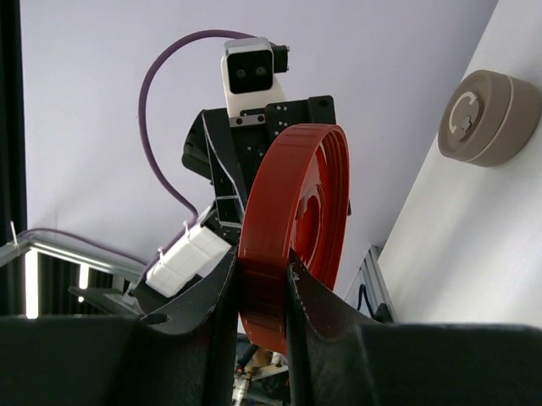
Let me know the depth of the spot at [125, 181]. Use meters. about 0.855 m
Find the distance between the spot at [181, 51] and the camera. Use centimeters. about 70.3 cm
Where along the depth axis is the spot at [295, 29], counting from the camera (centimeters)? about 66.6 cm
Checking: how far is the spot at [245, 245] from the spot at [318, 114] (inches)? about 8.0 in
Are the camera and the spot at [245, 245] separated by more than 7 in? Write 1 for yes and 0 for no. 0
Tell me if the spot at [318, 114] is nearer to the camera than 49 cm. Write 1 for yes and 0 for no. 1
